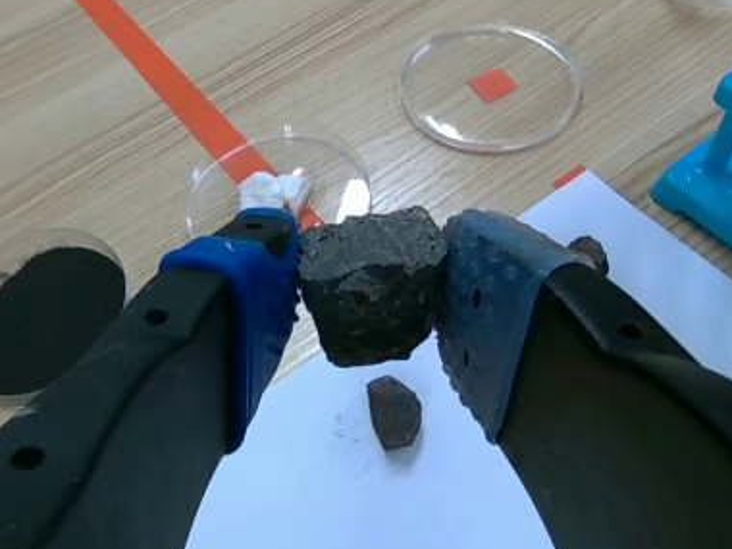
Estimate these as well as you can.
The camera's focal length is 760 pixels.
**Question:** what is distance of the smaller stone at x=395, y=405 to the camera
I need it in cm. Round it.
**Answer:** Roughly 29 centimeters from the viewpoint.

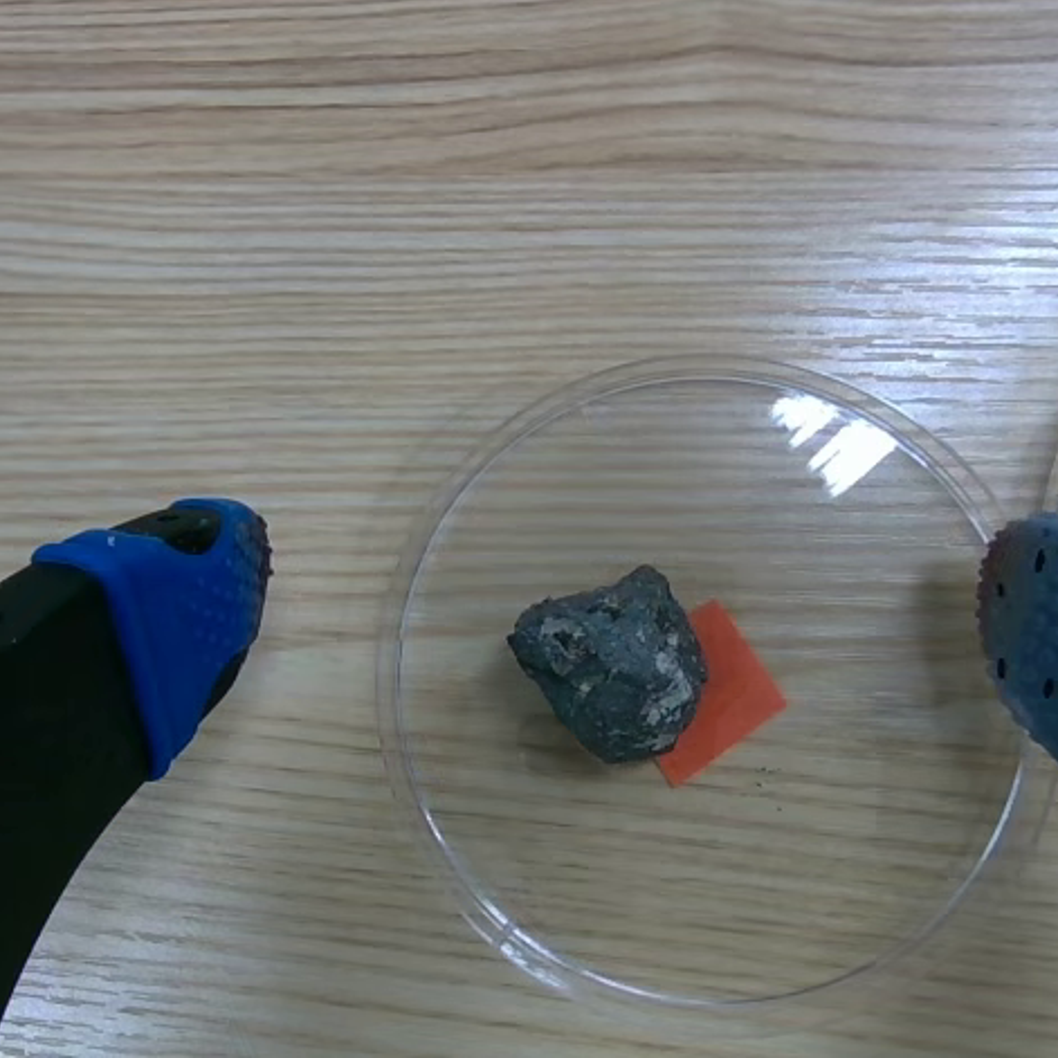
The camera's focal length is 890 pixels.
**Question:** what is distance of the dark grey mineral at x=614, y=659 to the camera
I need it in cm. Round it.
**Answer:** Roughly 11 centimeters from the viewpoint.

